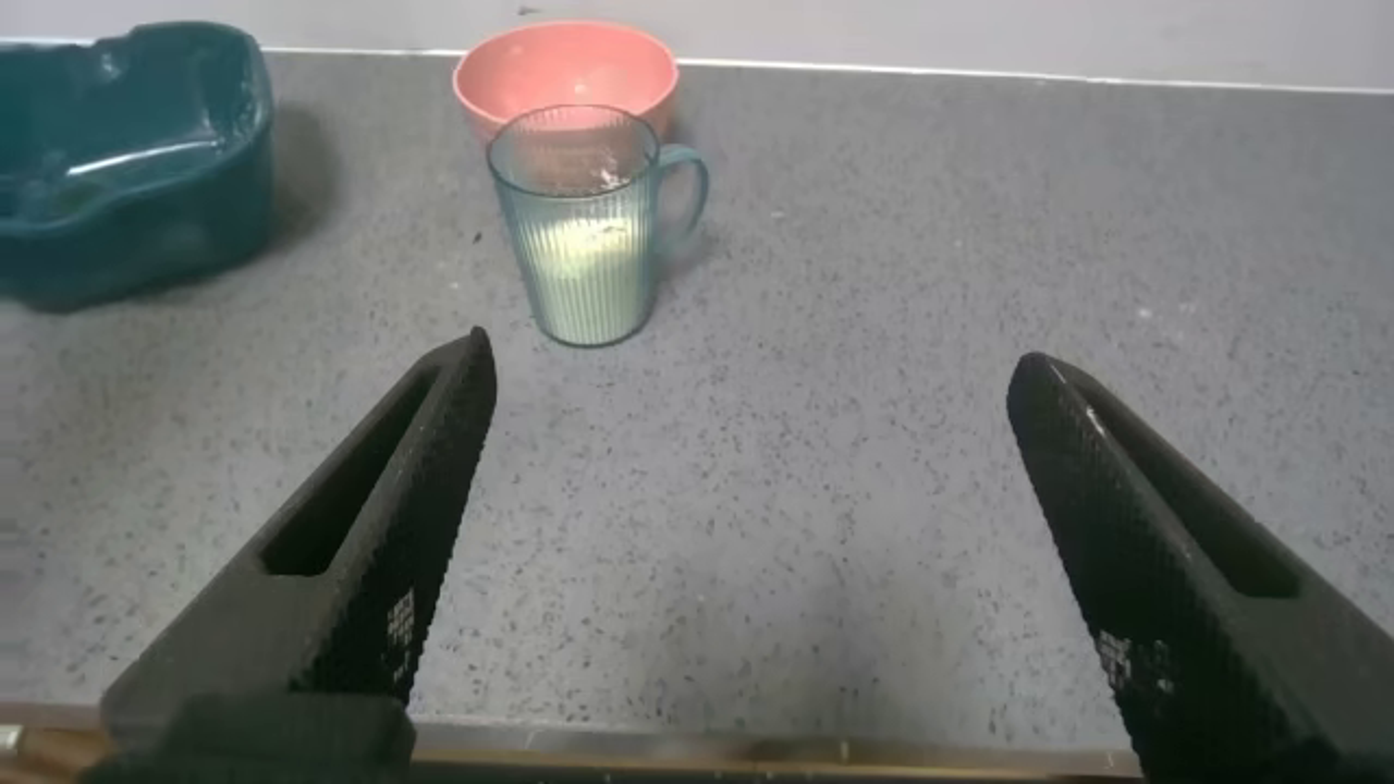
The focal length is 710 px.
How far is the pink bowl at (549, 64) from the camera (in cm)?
47.0
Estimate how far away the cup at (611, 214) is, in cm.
38.1
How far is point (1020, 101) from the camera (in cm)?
60.2
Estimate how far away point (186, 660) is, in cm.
6.4
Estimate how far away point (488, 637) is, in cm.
30.5
